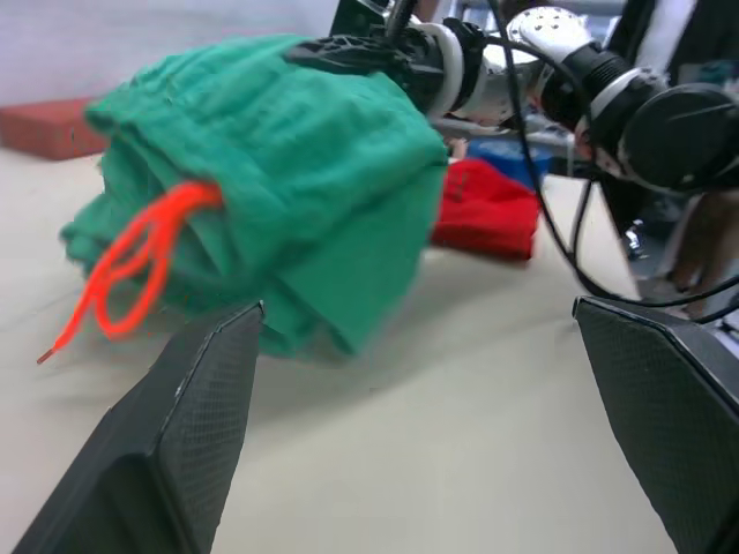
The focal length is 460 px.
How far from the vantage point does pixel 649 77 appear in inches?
12.10

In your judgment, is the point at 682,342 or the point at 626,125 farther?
the point at 626,125

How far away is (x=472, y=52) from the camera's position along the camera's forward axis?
1.047ft

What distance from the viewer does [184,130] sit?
213 mm

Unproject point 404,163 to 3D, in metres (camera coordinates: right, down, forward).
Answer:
(0.019, -0.055, 0.226)

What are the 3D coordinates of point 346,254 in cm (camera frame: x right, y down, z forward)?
(-1.0, -1.0, 23.3)

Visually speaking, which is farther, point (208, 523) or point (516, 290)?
point (516, 290)

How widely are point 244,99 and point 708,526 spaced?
0.225 meters

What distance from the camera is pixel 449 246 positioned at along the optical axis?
0.435 metres

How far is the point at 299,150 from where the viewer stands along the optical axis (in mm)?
210

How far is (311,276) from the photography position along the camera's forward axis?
22.7 centimetres

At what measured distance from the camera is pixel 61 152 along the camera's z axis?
1.906 ft

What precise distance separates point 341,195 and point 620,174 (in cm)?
22.8

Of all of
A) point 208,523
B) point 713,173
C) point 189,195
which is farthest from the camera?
point 713,173

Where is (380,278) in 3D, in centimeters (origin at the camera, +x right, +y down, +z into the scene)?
(0.8, 0.2, 25.1)

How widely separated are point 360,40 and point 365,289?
146 millimetres

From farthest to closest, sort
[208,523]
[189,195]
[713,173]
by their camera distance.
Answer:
[713,173] > [189,195] > [208,523]

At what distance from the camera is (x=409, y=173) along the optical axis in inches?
9.17

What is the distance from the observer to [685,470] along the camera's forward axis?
66mm

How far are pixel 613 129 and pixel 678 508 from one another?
31.2 cm

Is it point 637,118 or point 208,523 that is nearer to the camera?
point 208,523

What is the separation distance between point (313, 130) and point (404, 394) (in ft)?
0.479
